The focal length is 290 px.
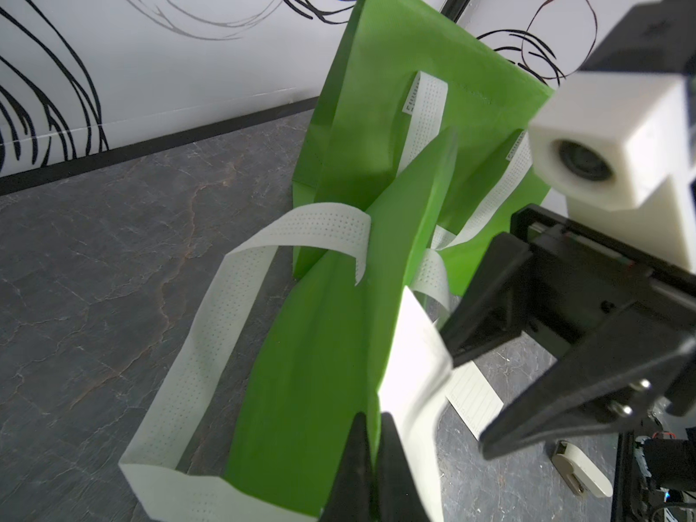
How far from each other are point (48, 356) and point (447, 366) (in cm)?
29.3

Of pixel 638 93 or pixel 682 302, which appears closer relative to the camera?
pixel 638 93

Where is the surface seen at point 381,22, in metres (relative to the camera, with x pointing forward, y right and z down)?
(0.198, 0.023, -0.151)

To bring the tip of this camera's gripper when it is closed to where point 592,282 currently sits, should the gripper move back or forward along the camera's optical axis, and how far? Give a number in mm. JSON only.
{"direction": "forward", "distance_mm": 25}

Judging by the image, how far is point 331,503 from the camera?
61 mm

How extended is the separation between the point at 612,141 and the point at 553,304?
104 mm

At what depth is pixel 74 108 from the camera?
299mm

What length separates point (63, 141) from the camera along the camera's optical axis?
311 millimetres

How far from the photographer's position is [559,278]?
134 millimetres

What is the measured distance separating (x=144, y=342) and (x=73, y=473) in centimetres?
8.7

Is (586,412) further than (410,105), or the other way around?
(410,105)

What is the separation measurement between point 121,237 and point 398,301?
300mm

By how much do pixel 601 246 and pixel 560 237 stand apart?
0.017m

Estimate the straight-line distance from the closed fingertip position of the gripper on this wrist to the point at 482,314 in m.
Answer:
0.082

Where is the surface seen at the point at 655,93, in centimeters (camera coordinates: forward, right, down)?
(6.5, 7.5, -3.8)

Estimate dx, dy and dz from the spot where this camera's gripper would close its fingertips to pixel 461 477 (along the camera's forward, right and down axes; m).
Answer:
(0.220, 0.120, 0.176)

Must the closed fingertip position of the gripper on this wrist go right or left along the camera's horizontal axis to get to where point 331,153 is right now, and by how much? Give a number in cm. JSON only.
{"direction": "left", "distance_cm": 2.1}

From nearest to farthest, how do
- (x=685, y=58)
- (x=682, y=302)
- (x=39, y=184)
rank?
1. (x=685, y=58)
2. (x=682, y=302)
3. (x=39, y=184)

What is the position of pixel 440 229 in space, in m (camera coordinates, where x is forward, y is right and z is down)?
(0.297, 0.097, -0.030)

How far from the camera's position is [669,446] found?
397mm

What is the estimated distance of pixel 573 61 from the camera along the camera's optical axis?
501 mm

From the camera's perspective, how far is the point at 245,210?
0.351 m

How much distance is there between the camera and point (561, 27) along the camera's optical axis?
1.617 ft

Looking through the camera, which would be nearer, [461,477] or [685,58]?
[685,58]

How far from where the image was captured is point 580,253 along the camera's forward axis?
0.127 m

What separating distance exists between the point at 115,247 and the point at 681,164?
1.214 feet

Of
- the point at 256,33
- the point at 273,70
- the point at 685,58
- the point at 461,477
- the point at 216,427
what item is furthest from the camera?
the point at 273,70
